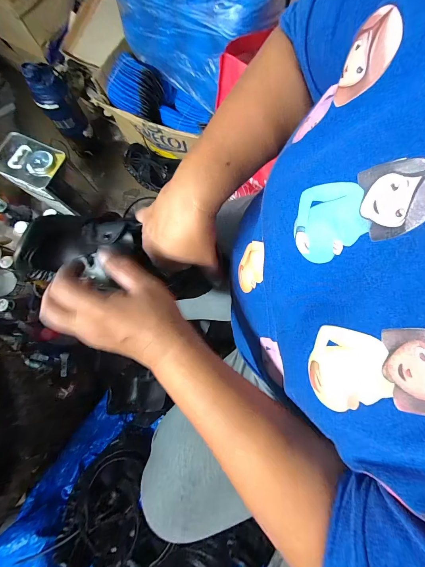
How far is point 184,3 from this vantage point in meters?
0.469

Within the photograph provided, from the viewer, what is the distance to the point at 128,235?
34.6 cm

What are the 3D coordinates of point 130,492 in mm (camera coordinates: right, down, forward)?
(-195, 495, 719)

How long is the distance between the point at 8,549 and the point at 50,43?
1.205 m

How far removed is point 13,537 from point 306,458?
75.3 centimetres

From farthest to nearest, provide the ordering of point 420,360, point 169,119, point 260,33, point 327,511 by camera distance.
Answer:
point 169,119 → point 260,33 → point 327,511 → point 420,360

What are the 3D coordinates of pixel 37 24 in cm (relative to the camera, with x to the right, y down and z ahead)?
(-46.6, -69.4, 67.6)

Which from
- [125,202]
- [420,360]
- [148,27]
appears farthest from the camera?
[125,202]

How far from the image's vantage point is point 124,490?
2.358 feet

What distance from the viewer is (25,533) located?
646 mm

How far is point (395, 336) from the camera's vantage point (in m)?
0.145

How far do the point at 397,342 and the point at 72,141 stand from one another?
95.7 centimetres

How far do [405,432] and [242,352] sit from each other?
252 mm

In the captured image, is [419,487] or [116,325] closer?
[419,487]

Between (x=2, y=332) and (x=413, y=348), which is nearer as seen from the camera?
(x=413, y=348)

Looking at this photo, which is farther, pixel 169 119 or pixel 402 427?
pixel 169 119

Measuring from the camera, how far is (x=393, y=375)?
14.8cm

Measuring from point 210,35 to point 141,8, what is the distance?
175 mm

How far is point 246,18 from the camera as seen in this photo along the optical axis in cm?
44.1

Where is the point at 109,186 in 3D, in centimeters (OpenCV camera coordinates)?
(-32.8, -31.9, 85.7)

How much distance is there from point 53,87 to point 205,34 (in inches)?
15.91

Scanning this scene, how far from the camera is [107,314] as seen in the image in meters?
0.229

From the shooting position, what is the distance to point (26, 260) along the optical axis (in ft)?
1.018
